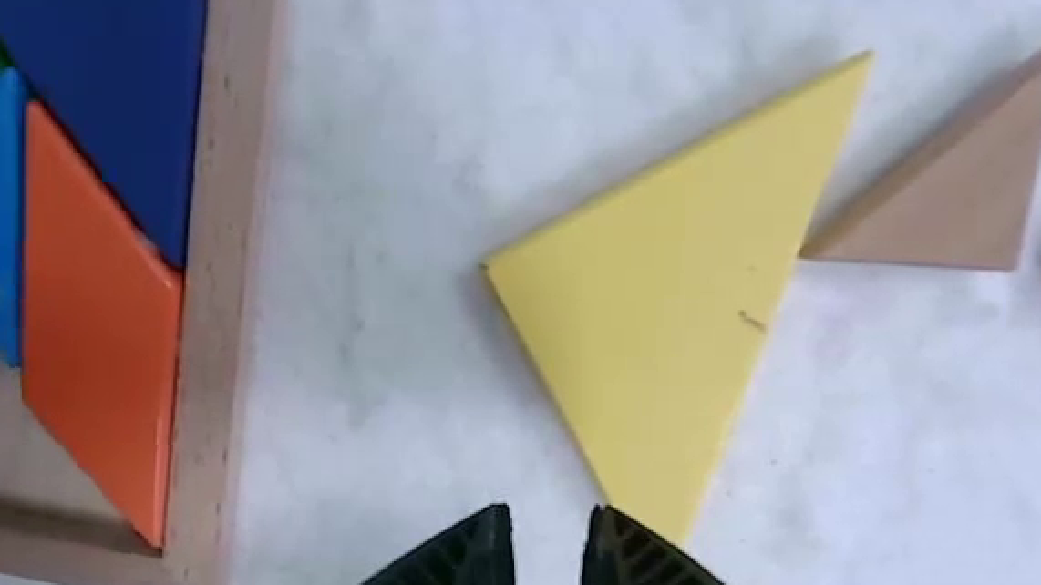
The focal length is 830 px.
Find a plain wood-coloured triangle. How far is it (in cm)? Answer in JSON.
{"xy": [948, 186], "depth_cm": 12.6}
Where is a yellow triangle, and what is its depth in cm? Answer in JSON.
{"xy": [688, 323], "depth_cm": 13.5}
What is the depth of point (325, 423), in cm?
14.8
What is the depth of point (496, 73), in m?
0.130
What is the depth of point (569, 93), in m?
0.131
